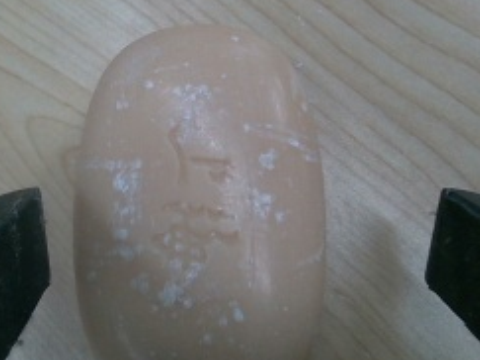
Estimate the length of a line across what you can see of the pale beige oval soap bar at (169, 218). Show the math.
Physical size ~ 5.4 cm
Endpoints: (76, 218), (322, 218)
Apparent size = 322 - 76 = 246 px
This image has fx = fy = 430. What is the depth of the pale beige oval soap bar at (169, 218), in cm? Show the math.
Distance = focal length * physical size / apparent size = 430 * 5.4 / 246 = 9.4 cm
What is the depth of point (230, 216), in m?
0.088
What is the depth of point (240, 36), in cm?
10.3
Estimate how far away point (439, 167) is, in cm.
11.5
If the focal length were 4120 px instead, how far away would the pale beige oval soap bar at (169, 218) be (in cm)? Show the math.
Distance = focal length * physical size / apparent size = 4120 * 5.4 / 246 = 90.4 cm
